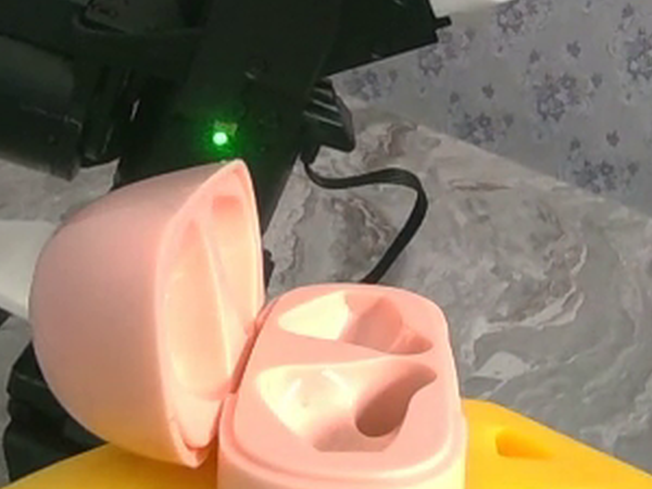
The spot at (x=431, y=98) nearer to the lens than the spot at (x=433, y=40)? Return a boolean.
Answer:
False
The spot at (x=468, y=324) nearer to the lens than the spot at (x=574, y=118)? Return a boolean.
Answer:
True
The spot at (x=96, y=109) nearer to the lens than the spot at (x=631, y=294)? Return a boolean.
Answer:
True
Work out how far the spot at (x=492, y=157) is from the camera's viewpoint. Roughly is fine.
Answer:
0.69 m
